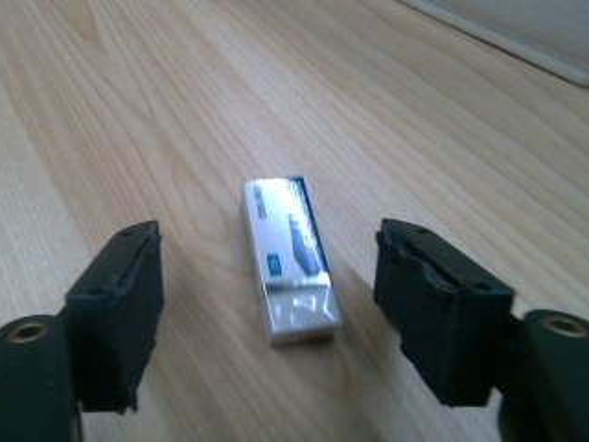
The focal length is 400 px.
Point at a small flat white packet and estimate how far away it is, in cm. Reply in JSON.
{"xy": [288, 242], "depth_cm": 10.2}
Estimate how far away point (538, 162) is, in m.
0.130
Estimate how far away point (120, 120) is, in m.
0.139
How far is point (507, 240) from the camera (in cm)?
11.6
